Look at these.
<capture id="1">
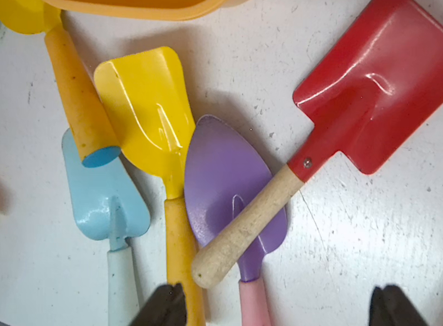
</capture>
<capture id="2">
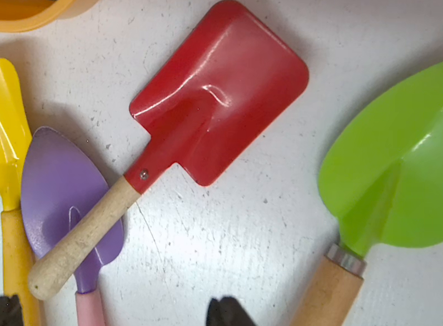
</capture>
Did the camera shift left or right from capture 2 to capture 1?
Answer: Left.
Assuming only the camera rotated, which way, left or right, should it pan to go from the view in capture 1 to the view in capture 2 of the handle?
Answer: Right.
